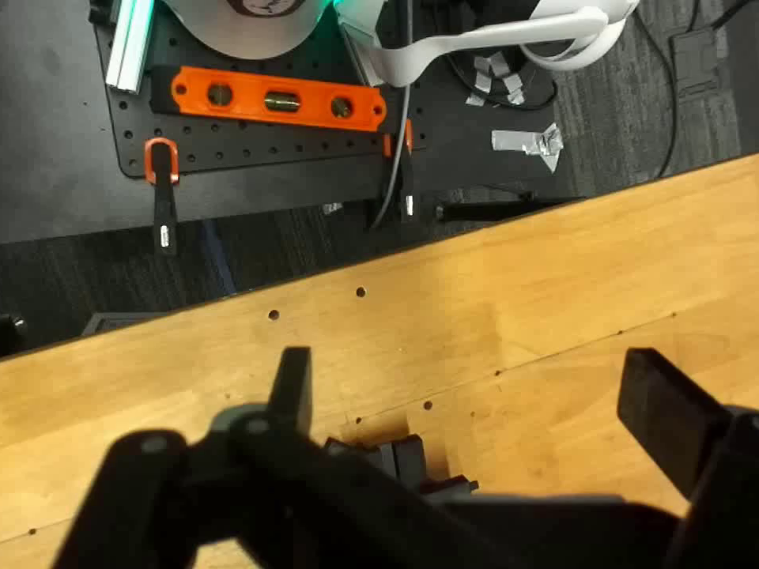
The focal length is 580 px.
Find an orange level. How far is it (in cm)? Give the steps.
Location: (210, 93)
Edges: (268, 122), (272, 76)
Size in the image = sqrt((272 - 268)^2 + (122 - 76)^2) = 46 px
Actual size: about 4.1 cm
Distance from the camera = focal length * actual size / size in the image = 580 * 4.1 / 46 = 51.7 cm
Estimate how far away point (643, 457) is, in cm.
62.3
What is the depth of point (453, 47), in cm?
43.5
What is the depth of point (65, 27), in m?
0.492
